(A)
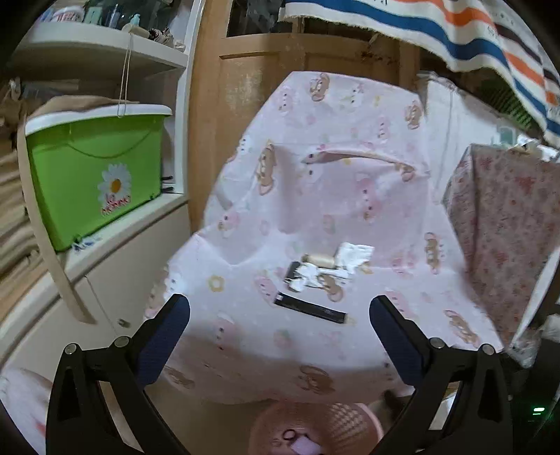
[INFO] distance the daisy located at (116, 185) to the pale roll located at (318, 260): 18.9 in
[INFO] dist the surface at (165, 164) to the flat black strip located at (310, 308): 24.1 in
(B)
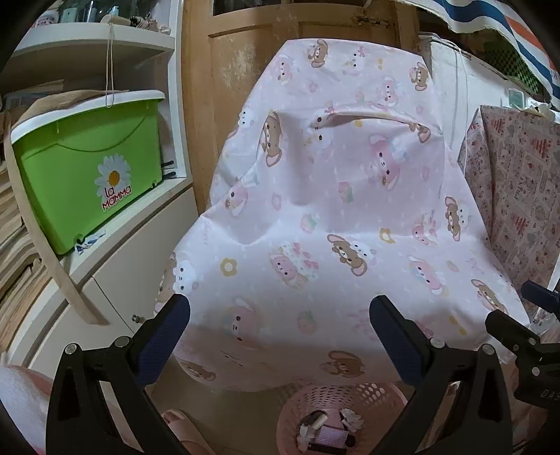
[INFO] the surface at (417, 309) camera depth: 8.4 in
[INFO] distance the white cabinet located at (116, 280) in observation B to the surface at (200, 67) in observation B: 28.3 in
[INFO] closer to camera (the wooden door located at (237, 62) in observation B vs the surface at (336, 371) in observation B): the surface at (336, 371) in observation B
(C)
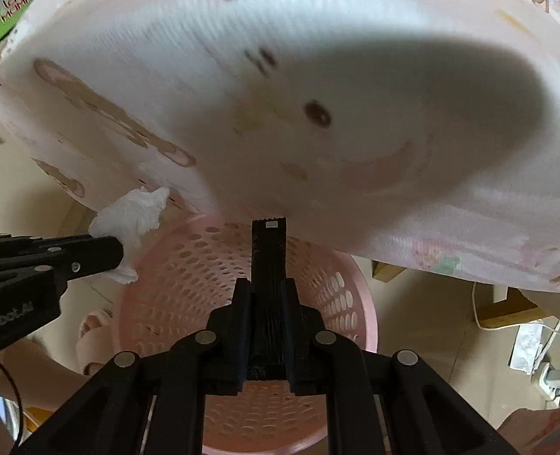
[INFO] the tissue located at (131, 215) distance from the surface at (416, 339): 17.2 in
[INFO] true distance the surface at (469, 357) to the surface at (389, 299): 8.4 in
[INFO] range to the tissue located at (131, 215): 5.6 in
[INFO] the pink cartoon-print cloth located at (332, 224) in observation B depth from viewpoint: 13.7 in
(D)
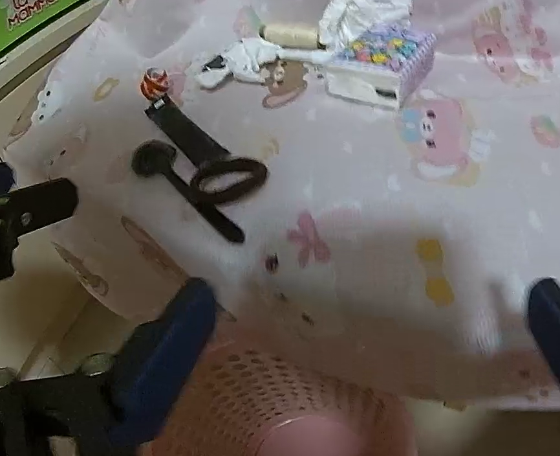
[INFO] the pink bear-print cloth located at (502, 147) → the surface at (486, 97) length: 2.1 in
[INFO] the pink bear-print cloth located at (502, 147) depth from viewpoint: 7.6 in
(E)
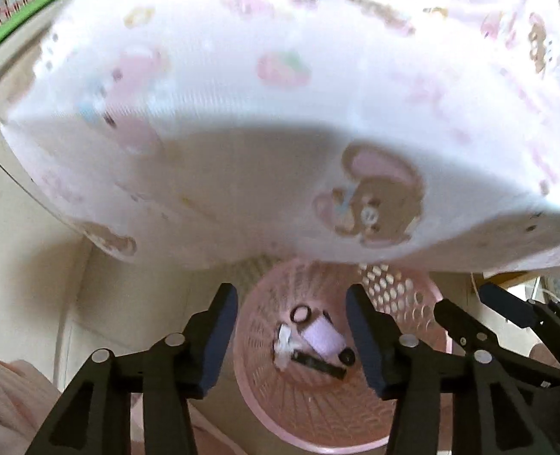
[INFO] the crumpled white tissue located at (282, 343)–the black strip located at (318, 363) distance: 2.9 in
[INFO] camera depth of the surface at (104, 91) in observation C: 2.6 in
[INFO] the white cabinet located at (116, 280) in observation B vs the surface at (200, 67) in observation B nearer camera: the white cabinet located at (116, 280) in observation B
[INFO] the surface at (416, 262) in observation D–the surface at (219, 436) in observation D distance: 15.5 in
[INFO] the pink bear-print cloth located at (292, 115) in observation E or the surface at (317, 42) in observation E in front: the pink bear-print cloth located at (292, 115) in observation E
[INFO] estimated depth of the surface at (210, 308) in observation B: 9.2 in
